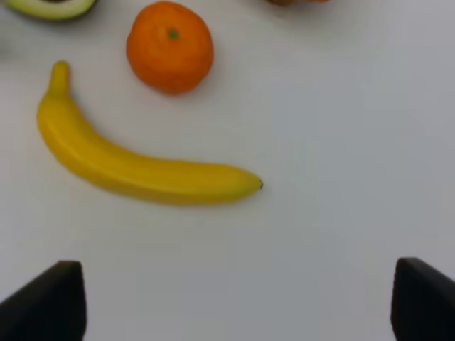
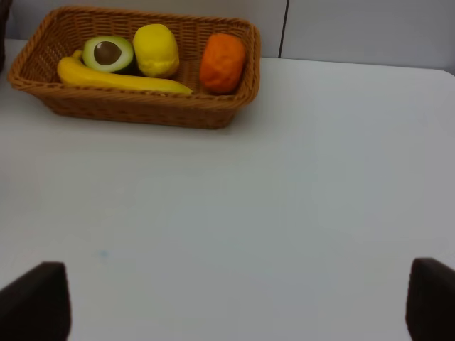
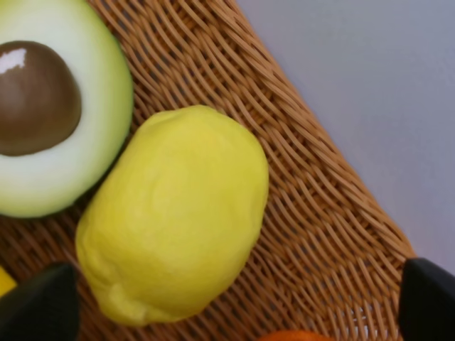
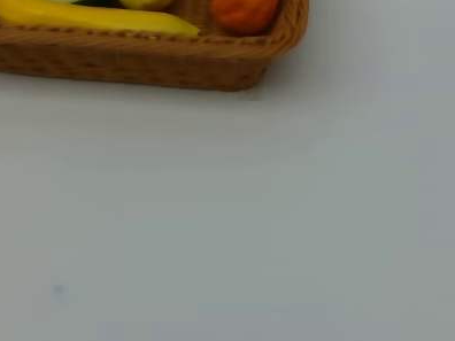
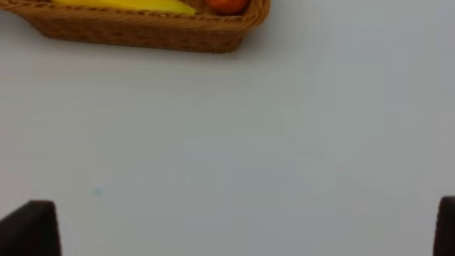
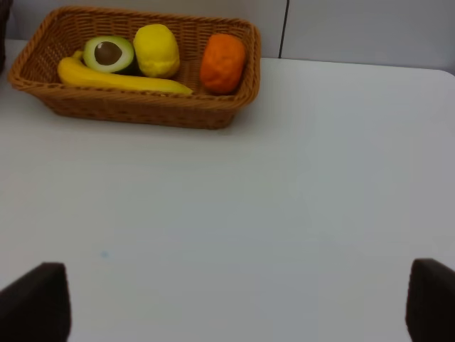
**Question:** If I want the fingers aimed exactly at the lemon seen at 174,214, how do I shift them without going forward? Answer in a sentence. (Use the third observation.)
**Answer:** You'd go 21 mm left and 11 mm up.

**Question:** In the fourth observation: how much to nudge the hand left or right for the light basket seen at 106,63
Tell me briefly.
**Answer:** Close to 74 mm left.

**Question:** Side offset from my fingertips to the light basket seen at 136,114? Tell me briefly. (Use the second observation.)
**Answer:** 117 mm left.

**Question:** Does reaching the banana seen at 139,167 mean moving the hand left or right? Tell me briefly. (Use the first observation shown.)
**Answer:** Going by the photo, left.

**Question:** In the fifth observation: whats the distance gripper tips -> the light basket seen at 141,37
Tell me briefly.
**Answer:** 440 mm away.

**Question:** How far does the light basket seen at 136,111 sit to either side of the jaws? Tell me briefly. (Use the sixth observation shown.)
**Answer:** Close to 115 mm left.

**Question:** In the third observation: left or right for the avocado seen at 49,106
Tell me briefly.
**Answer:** Left, judging by the image.

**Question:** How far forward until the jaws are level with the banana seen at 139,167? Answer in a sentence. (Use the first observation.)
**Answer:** It's 209 mm.

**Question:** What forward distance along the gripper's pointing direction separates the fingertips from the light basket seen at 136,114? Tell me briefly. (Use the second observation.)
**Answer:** Approximately 424 mm.

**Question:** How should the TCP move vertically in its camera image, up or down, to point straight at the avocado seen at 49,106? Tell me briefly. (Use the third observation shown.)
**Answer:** Up, toward the avocado seen at 49,106.

